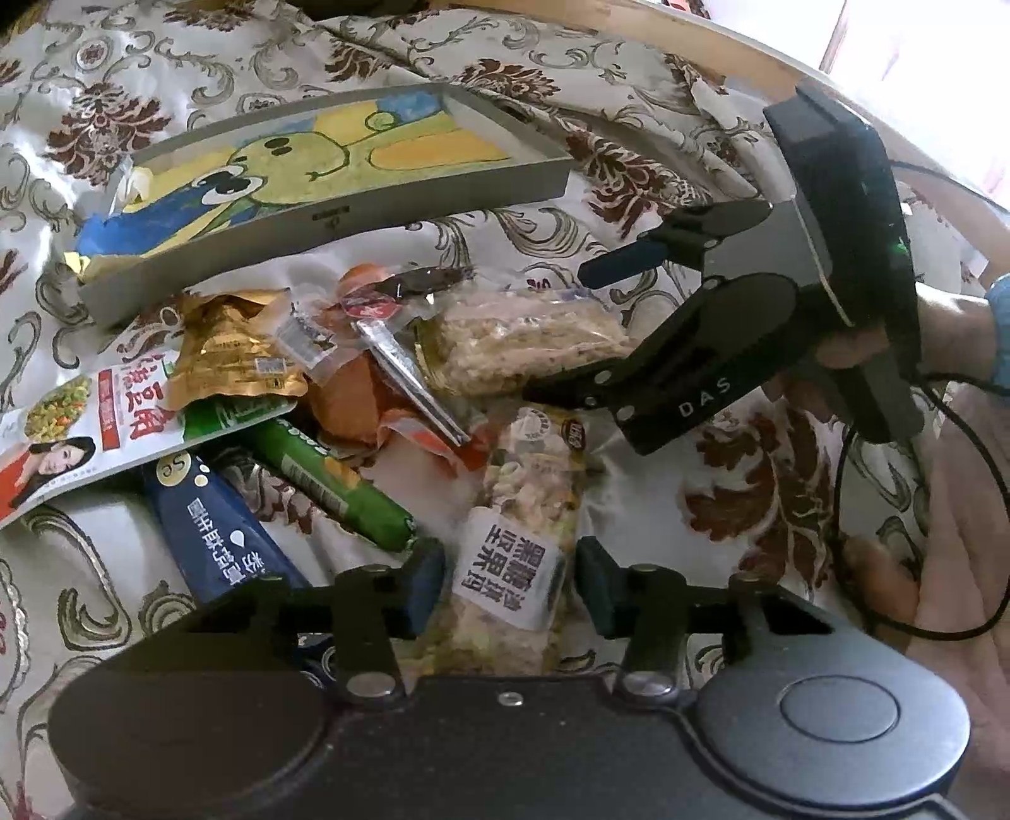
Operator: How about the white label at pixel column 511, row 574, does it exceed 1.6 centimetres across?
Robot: Yes
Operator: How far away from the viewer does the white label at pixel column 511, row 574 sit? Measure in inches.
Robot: About 5.0 inches
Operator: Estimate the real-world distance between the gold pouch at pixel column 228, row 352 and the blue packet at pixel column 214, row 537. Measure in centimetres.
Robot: About 8.7 centimetres
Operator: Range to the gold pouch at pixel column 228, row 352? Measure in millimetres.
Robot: About 178 millimetres
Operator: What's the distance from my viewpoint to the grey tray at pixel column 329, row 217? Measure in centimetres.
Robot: About 24.0 centimetres
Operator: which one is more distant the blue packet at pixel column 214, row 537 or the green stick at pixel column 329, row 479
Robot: The green stick
